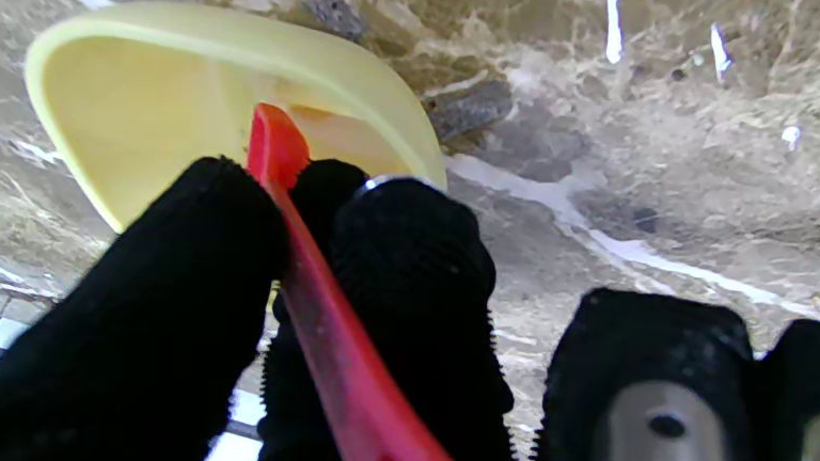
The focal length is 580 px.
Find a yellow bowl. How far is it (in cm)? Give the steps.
Pixel: (153, 73)
Edge pixels: (46, 128), (400, 79)
Size in pixels = √((400 - 46)² + (128 - 79)²) = 357 px
True size ≈ 7.8 cm
Distance from the camera = focal length · true size / size in pixels = 580 · 7.8 / 357 = 12.7 cm
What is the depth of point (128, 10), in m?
0.109
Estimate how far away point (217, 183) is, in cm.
8.5
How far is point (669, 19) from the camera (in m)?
0.118
